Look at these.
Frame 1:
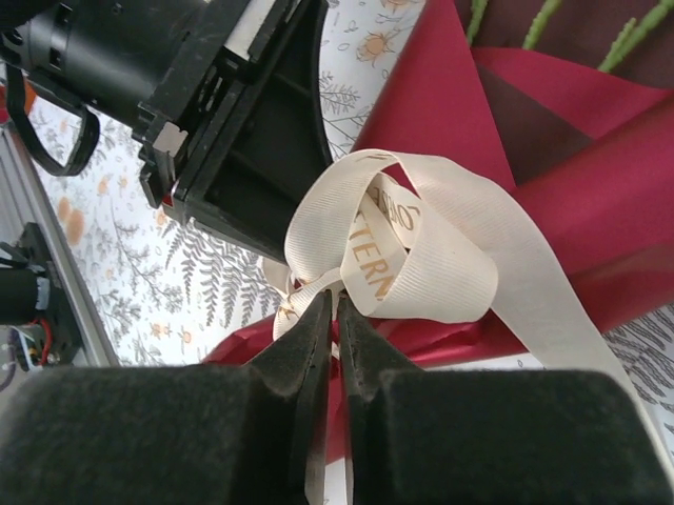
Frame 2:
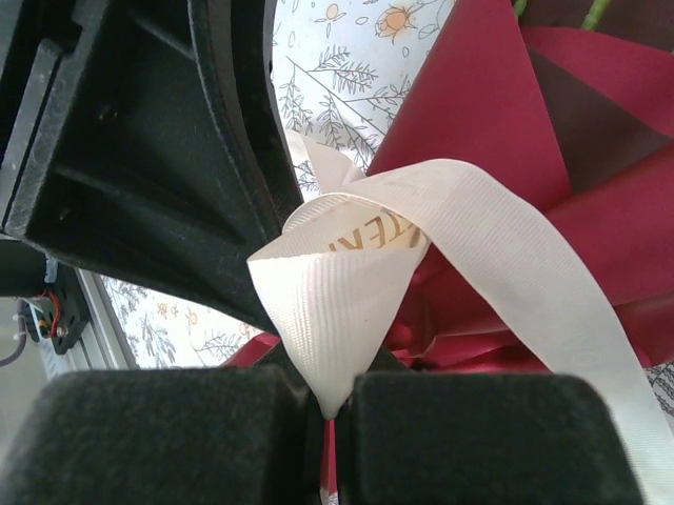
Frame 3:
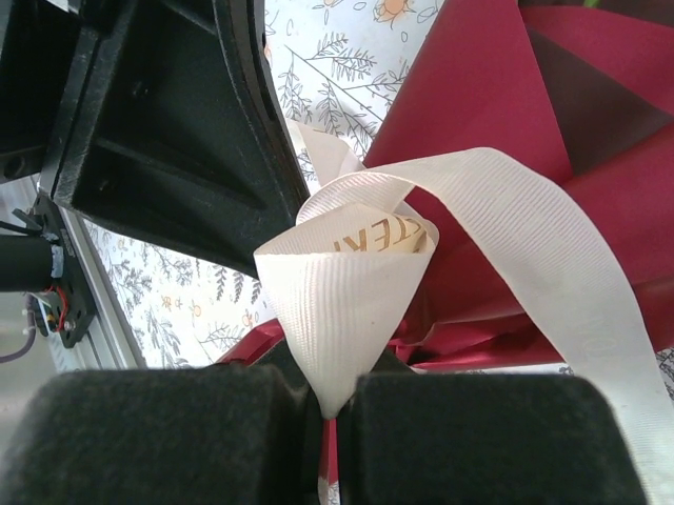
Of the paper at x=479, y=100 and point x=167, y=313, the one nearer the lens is the paper at x=479, y=100.
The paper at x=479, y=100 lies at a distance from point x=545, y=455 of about 14.6 centimeters.
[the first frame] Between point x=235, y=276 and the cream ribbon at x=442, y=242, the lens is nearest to the cream ribbon at x=442, y=242.
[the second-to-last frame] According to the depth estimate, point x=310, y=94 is 26.2 centimeters from the camera.
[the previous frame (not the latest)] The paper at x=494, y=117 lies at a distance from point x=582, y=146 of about 3.7 centimeters.
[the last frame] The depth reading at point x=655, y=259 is 10.0 centimeters.
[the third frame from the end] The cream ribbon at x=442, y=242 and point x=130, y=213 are 35.4 centimeters apart.
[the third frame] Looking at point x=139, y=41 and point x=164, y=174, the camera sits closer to point x=139, y=41.
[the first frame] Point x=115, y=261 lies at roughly 39.5 centimeters from the camera.
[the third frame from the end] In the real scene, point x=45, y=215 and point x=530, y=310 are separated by 56.3 centimeters, point to point.
